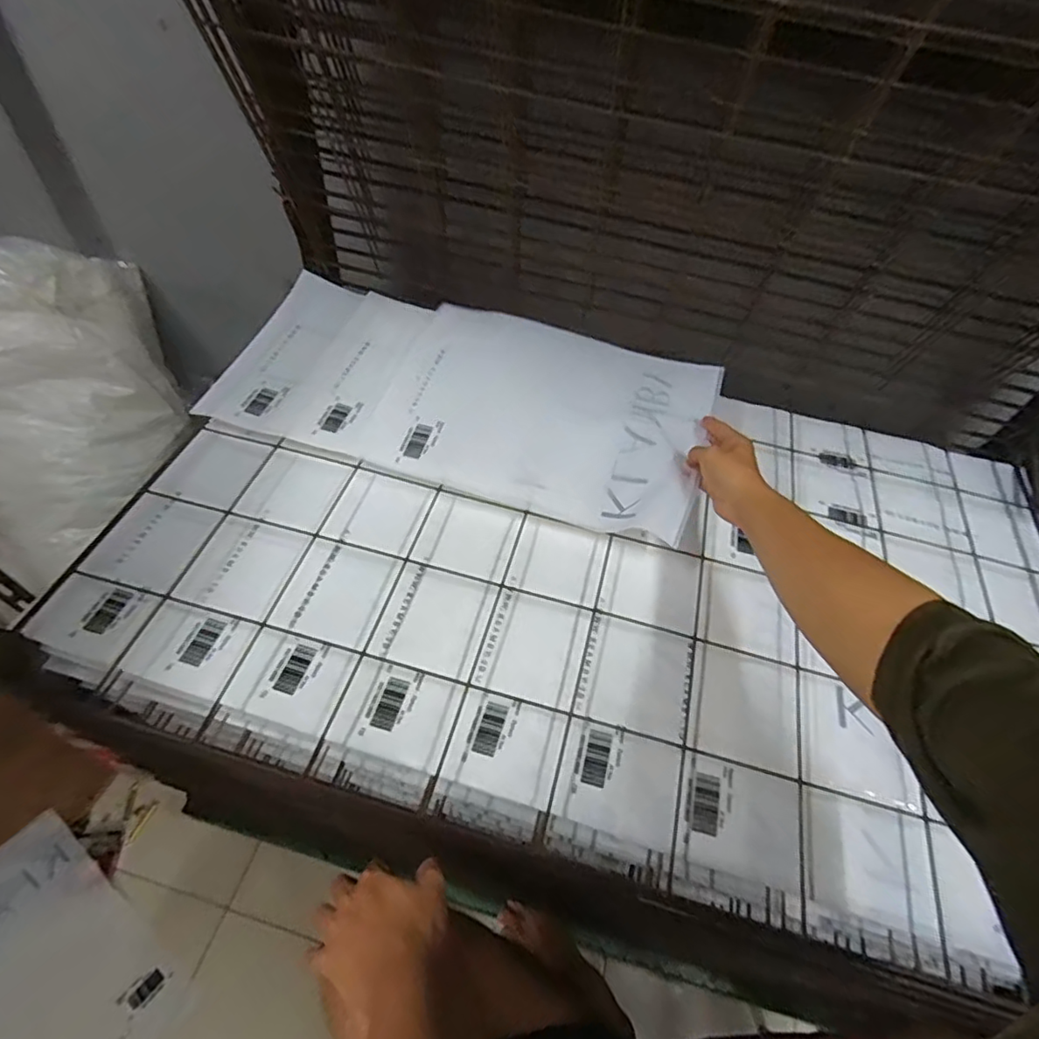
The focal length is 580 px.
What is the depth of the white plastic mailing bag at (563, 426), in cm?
70.7
